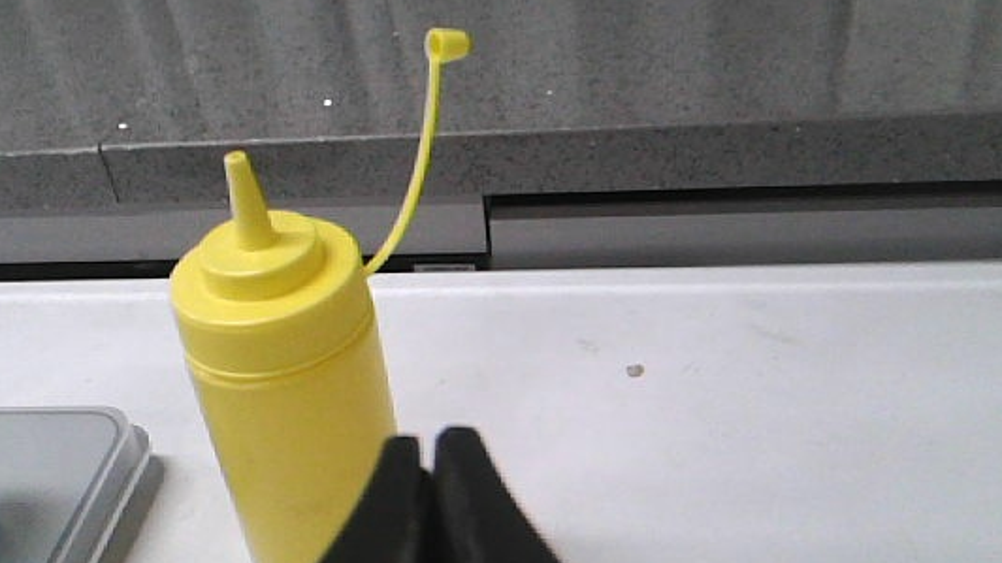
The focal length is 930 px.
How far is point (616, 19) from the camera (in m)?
0.632
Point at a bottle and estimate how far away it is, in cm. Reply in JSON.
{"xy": [270, 298], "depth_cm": 28.4}
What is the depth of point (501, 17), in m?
0.662
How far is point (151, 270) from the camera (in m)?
0.613
